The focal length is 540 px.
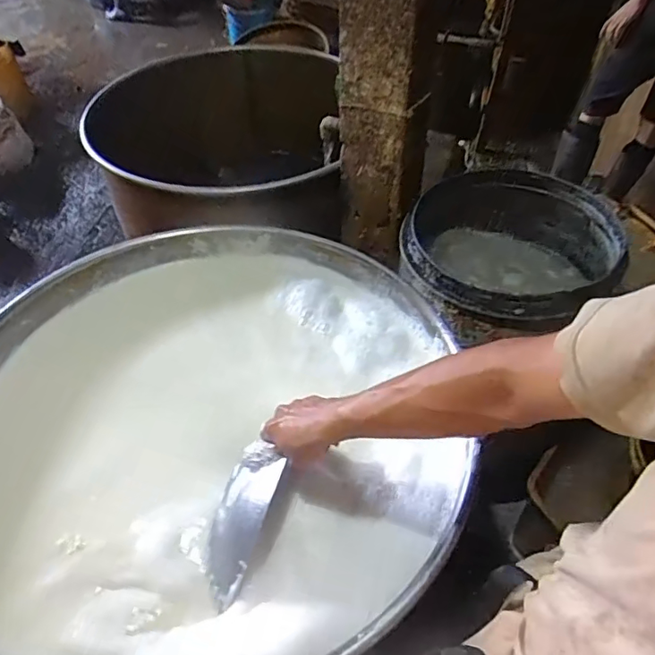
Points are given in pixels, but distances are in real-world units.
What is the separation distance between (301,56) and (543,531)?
1439mm

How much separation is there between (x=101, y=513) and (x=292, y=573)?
0.323m

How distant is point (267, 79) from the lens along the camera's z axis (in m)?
1.621

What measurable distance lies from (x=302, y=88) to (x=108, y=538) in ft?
4.313

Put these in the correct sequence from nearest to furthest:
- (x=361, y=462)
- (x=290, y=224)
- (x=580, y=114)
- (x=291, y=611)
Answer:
(x=291, y=611) → (x=361, y=462) → (x=290, y=224) → (x=580, y=114)

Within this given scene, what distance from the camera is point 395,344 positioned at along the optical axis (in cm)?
90.0

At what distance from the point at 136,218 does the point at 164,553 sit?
33.16 inches

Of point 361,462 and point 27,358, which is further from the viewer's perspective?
point 27,358

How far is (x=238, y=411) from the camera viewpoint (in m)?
0.850

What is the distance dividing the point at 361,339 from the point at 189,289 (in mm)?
371

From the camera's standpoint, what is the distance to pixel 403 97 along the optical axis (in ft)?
3.140

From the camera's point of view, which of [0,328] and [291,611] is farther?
[0,328]

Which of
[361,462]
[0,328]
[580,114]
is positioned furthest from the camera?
[580,114]

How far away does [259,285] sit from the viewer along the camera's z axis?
107.1 cm

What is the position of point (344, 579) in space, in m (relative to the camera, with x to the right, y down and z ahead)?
(0.020, 0.307, 0.657)

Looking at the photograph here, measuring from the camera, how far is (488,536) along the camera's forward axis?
1.385m

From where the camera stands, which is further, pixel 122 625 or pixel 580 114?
pixel 580 114

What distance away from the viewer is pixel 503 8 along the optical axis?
210.8cm

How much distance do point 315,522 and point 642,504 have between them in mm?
458

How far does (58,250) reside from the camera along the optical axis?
2.272m

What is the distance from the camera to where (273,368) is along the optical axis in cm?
87.6

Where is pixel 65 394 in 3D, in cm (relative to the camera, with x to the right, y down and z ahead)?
(-42.9, 10.9, 88.6)

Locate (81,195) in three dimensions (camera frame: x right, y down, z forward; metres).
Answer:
(-1.110, -0.596, 2.439)
